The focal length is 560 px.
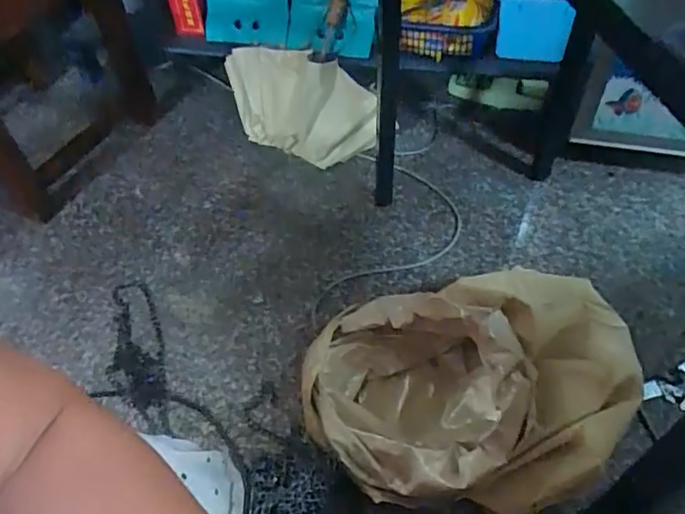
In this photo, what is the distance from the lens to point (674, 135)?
1106mm

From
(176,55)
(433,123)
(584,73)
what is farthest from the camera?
(176,55)

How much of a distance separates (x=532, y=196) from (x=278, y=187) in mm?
550

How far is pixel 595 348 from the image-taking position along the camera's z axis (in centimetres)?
80.9

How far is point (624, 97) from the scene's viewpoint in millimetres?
1086

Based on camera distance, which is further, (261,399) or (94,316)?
(94,316)

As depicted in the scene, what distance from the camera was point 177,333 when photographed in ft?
3.33

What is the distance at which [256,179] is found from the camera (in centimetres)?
127.1

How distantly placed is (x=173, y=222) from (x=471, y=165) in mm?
668

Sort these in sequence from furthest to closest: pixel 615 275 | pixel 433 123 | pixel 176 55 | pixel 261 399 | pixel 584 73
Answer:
1. pixel 176 55
2. pixel 433 123
3. pixel 584 73
4. pixel 615 275
5. pixel 261 399

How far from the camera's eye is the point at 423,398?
938 millimetres

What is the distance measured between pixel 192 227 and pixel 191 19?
0.56 meters

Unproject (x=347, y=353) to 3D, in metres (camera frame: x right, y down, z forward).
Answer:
(0.008, 0.163, 0.937)

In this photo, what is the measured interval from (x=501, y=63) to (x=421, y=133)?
233 mm

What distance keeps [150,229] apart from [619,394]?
941mm

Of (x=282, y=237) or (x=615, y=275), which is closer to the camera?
(x=615, y=275)

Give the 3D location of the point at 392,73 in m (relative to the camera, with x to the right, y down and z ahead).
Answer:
(0.117, -0.431, 1.312)

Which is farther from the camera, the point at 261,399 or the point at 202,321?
the point at 202,321

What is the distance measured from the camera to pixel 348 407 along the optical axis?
86.2 cm

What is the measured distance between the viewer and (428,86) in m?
1.36

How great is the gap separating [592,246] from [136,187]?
994 millimetres

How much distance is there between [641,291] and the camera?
1.00 metres

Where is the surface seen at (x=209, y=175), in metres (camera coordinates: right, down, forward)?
(-0.309, -0.189, 1.297)
